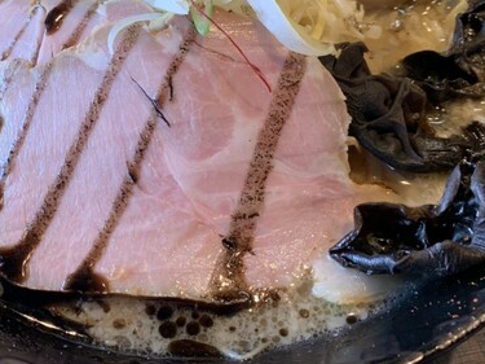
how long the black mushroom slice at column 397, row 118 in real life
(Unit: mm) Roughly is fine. 63
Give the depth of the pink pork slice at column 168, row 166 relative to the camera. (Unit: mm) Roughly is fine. 274
